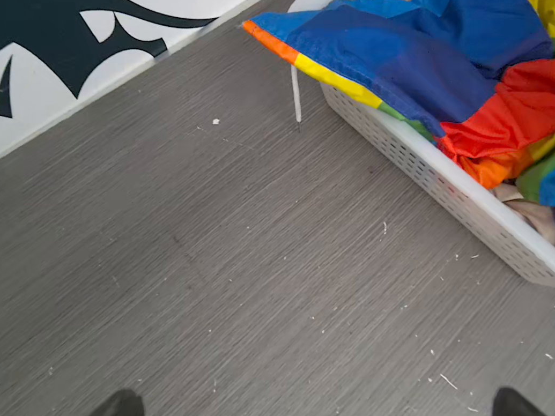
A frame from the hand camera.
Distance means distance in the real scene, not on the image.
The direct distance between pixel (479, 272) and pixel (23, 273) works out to 42.5 cm.
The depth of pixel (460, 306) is 31.3 cm.
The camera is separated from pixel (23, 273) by 35.8 cm.
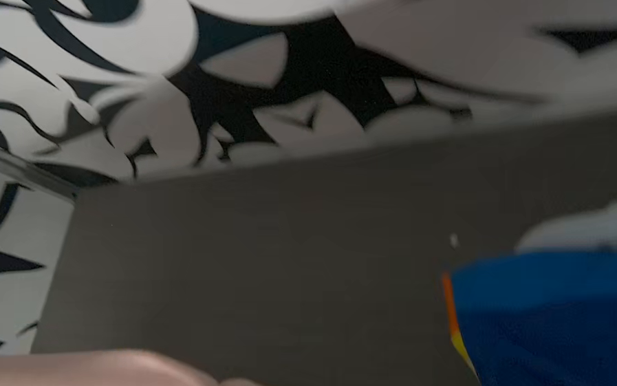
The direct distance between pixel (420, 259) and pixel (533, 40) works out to 21.4 cm.
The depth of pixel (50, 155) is 79.0 cm.
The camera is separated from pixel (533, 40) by 41.1 cm.
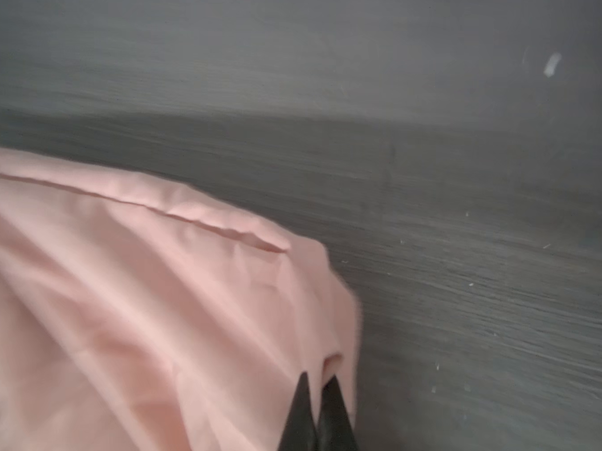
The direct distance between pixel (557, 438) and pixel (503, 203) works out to 14.0 cm.
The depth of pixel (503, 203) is 20.0 cm.
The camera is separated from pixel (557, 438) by 17.9 cm.
